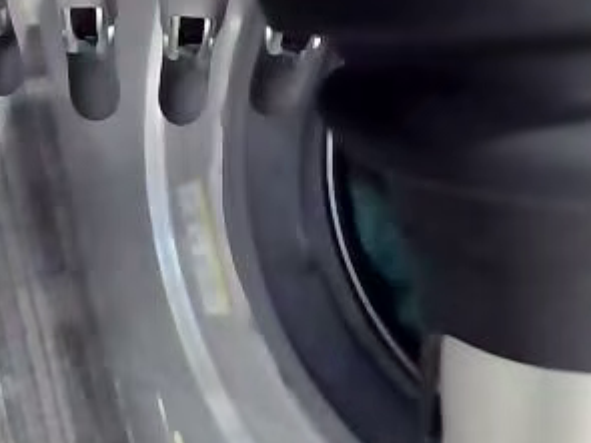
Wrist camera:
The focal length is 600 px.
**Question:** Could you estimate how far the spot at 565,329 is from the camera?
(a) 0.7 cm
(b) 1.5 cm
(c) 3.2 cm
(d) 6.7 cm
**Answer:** d

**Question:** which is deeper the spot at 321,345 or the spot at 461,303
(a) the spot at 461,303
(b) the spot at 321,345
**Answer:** b

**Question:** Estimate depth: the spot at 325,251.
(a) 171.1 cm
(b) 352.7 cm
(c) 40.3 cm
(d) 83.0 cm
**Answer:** c

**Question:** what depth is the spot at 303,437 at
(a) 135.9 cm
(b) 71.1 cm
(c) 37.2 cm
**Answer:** c

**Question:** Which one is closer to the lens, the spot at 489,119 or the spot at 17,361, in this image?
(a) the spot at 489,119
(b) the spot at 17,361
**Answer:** a

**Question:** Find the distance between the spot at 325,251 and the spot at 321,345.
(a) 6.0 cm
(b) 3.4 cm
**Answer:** a

